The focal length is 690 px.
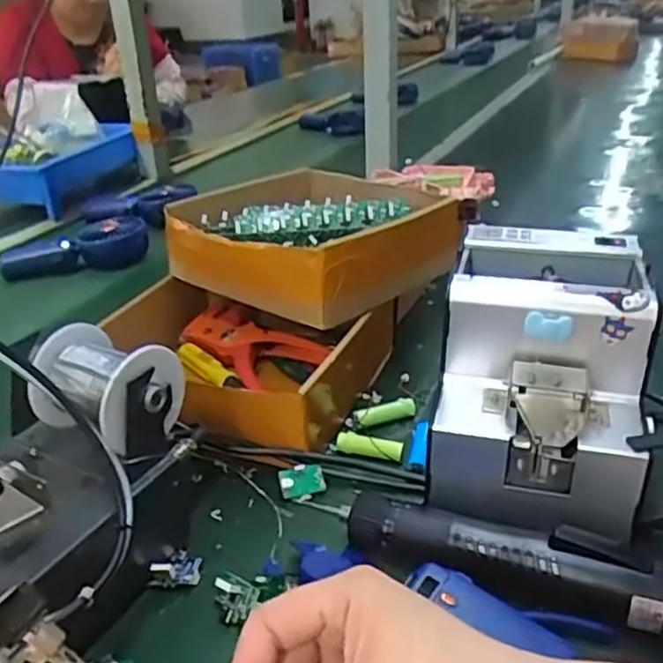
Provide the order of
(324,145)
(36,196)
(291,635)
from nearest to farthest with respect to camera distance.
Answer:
1. (291,635)
2. (36,196)
3. (324,145)

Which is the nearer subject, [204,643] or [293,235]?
[204,643]

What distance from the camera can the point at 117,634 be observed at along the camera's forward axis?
0.390 metres

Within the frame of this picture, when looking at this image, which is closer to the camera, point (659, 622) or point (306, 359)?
point (659, 622)

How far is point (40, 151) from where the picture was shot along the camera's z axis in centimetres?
105.4

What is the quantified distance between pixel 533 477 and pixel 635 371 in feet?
0.295

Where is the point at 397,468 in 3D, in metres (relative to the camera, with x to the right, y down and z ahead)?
(0.047, 0.097, 0.489)

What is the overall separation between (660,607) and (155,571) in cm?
27.8

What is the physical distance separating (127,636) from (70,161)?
0.969 metres

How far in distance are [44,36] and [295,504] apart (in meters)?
1.351

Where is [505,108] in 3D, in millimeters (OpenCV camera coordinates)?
(532, -680, 2108)

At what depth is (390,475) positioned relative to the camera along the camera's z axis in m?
0.486

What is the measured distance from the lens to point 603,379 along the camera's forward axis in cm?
42.8

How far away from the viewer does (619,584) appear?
372 millimetres

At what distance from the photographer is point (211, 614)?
400 millimetres

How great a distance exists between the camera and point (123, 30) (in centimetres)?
106.7

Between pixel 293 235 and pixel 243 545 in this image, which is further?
pixel 293 235

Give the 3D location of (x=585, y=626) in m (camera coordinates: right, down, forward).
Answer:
(0.137, 0.159, 0.373)

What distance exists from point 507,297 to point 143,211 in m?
0.707

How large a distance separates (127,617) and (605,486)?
28.7 centimetres

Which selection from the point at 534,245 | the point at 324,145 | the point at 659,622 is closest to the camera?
the point at 659,622

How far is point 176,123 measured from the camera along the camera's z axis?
4.976ft

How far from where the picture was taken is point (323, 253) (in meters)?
0.509
